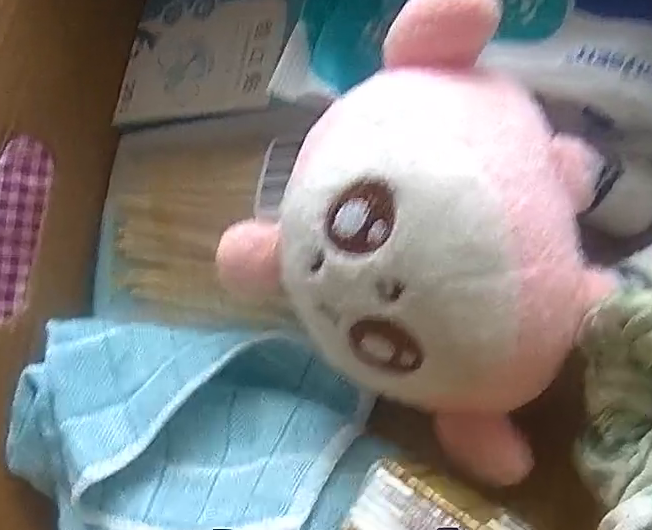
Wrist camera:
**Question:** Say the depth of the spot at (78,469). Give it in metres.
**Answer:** About 0.26 m.

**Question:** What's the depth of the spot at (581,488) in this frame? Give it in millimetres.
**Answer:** I'd estimate 201 mm.

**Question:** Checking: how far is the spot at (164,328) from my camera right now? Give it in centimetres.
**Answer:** The camera is 28 cm from the spot at (164,328).

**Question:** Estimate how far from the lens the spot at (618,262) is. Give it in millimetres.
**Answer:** Estimated at 208 mm.

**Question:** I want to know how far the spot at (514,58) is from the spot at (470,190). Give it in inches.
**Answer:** About 2 in, straight-line.

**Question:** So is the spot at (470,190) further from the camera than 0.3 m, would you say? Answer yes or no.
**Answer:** No

